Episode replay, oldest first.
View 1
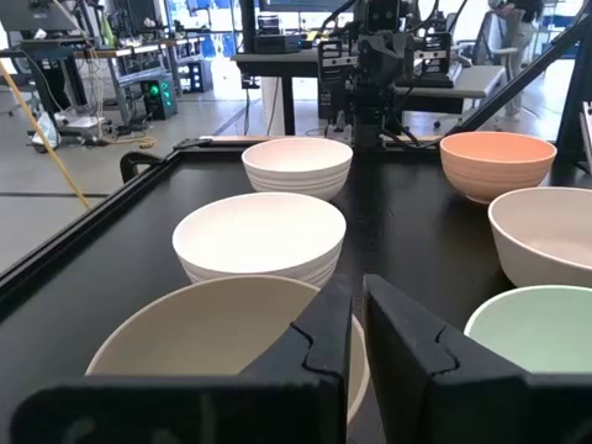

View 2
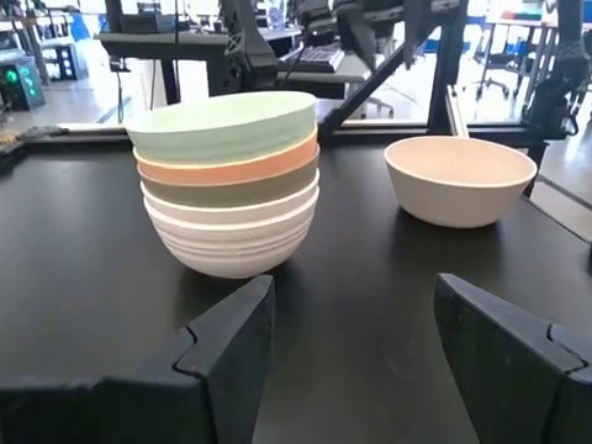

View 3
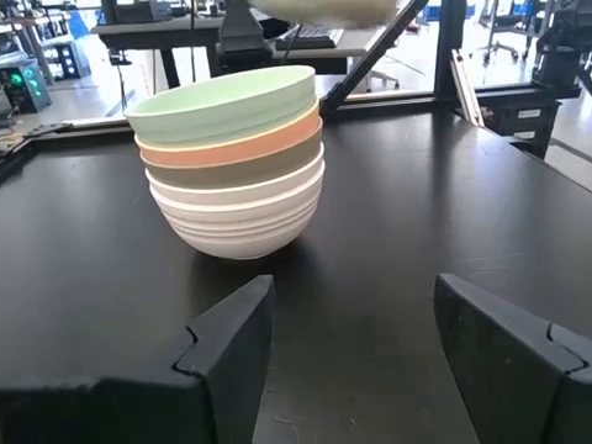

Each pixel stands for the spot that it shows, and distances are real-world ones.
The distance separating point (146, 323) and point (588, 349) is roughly 30.9 cm.
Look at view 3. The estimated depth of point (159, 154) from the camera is 29.4 cm.
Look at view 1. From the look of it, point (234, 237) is 40.6 cm from the camera.
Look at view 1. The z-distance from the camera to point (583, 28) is 60.9 cm.
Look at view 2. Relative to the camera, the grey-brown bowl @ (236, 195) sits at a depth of 30.0 cm.
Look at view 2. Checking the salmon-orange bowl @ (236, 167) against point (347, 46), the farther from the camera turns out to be point (347, 46).
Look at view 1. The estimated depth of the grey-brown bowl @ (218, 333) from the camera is 28.9 cm.
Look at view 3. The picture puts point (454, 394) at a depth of 23.7 cm.
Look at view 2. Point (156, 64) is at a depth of 140.5 cm.
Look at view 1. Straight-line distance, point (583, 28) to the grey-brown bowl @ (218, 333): 72.3 cm.
